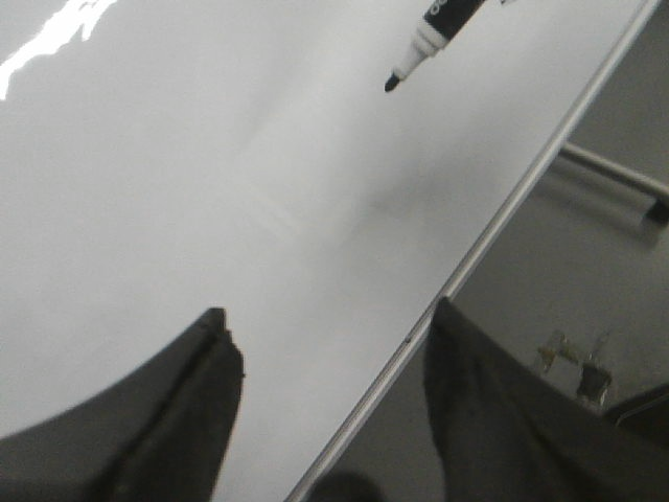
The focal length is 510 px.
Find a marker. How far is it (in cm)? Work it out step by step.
Location: (431, 42)
Edge pixels: (416, 29), (439, 49)
Apparent size = √((439 - 416)² + (49 - 29)²) = 30 px
True size ≈ 1.1 cm
Distance from the camera = focal length · true size / apparent size = 510 · 1.1 / 30 = 18.7 cm
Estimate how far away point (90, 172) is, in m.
0.275
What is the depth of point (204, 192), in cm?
31.0
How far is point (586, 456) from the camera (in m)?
0.064
